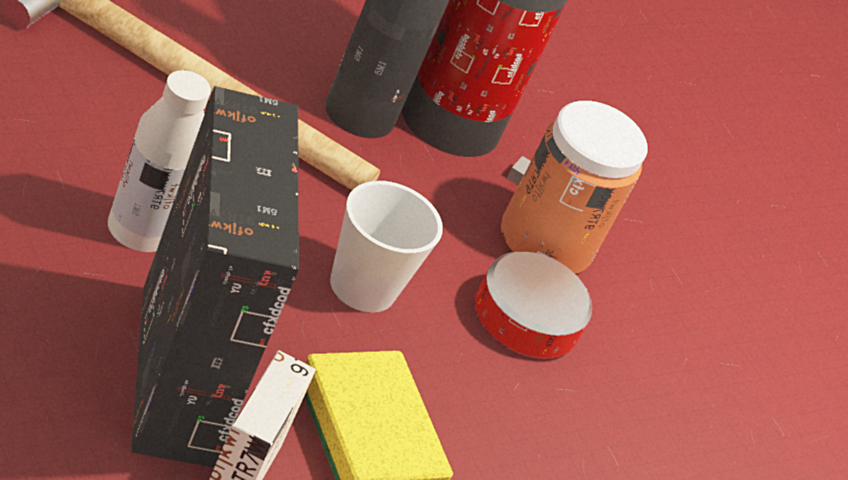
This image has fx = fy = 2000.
Could you estimate how far the jar at (575, 184) is from the camera? In m, please. Answer: Around 1.51 metres.
Could you estimate how far the box at (218, 277) is from the camera? In m, please. Answer: Around 1.20 metres.
Could you estimate how far the spot at pixel (576, 251) is from the camera? In m, please. Answer: Around 1.55 metres.
Could you estimate how far the can at (533, 305) is from the camera? In m, please. Answer: Around 1.49 metres.
Could you estimate how far the spot at pixel (362, 438) is from the camera? In m, please. Answer: Around 1.34 metres.
